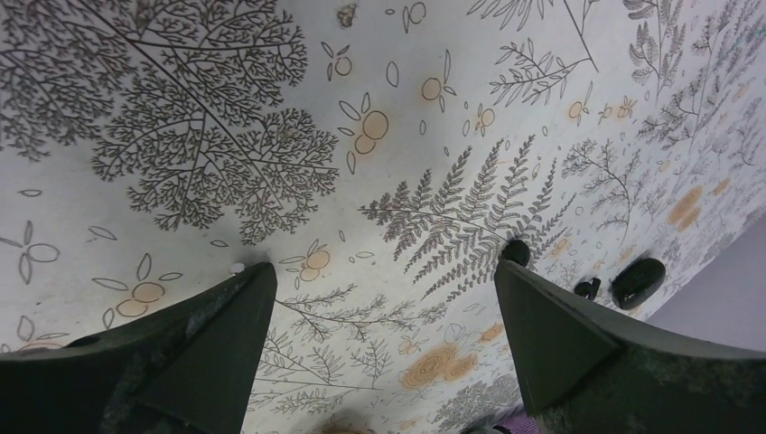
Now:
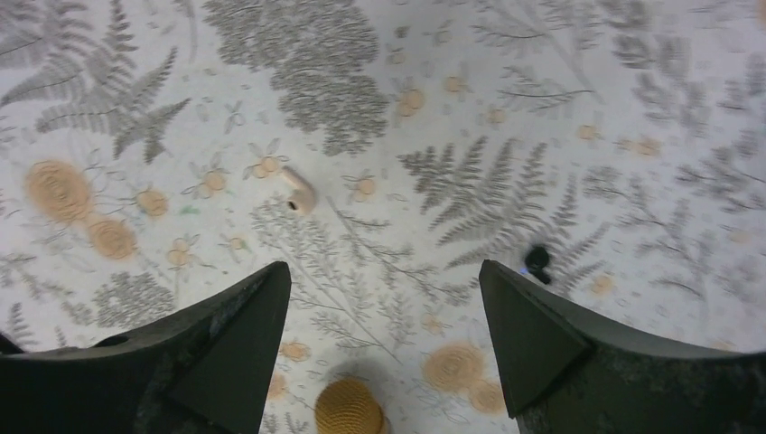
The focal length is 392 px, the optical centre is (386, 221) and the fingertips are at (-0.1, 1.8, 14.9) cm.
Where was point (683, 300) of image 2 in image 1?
[615, 230]
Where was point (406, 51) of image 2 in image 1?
[358, 55]
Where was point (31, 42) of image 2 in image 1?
out of view
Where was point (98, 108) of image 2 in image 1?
out of view
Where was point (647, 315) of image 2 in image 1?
[588, 252]
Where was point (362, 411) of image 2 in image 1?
out of view
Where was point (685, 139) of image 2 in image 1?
[657, 91]
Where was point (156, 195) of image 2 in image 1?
out of view
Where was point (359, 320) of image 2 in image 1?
[330, 382]
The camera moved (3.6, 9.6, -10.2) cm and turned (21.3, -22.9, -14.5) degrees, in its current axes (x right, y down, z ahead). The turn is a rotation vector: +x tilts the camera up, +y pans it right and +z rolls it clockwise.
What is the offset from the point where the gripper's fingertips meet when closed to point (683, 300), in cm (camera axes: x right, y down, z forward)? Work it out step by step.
Match in image 1: (615, 230)
Lens distortion: small
Corrected for the turn = (615, 230) rotated by (-21.3, 22.9, 14.5) degrees = (935, 557)
Shift in y = 557 − 300 = 257 px
Pixels from centre = 557 − 221 = 336 px
Depth = (focal length × move down − pixels from centre × move ahead) ÷ shift = (392 × 9.6 − 336 × (-10.2)) ÷ 257 = (3763.2 − (-3427.2)) ÷ 257 = 7190.4 ÷ 257 = 28.0 cm
Right of the camera ≈ 21.5 cm
Down from the camera ≈ 5.7 cm
Offset = (right, down, depth) − fingertips = (21.5, 5.7, 28.0) − (-0.1, 1.8, 14.9) = (21.6, 3.9, 13.1) cm
Between the fingers? no
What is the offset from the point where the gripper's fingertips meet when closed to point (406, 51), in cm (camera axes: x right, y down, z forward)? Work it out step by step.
Match in image 1: (358, 55)
Lens distortion: small
Corrected for the turn = (358, 55) rotated by (-21.3, 22.9, 14.5) degrees = (540, 223)
Shift in y = 223 − 51 = 172 px
Pixels from centre = 223 − 221 = 2 px
Depth = (focal length × move down − pixels from centre × move ahead) ÷ shift = (392 × 9.6 − 2 × (-10.2)) ÷ 172 = (3763.2 − (-20.4)) ÷ 172 = 3783.6 ÷ 172 = 22.0 cm
Right of the camera = (x − centre x) × depth ÷ focal length = (406 − 386) × 22.0 ÷ 392 = 1.1 cm
Down from the camera = (y − centre y) × depth ÷ focal length = (51 − 221) × 22.0 ÷ 392 = -9.5 cm
Offset = (right, down, depth) − fingertips = (1.1, -9.5, 22.0) − (-0.1, 1.8, 14.9) = (1.2, -11.3, 7.1) cm
Between the fingers? no
